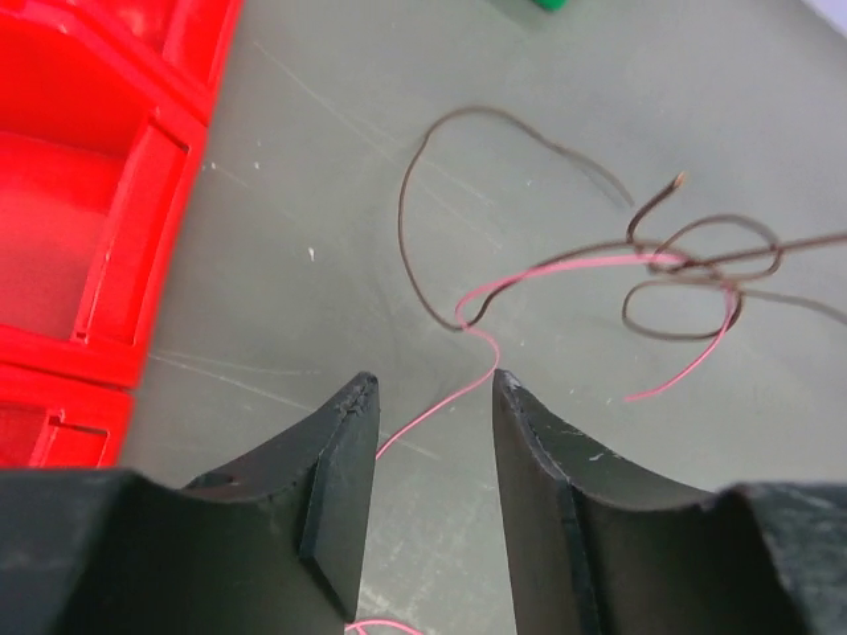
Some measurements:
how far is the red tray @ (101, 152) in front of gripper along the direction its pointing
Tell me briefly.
Roughly 0.131 m.

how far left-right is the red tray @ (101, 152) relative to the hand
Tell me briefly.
Looks like 0.157 m to the left.

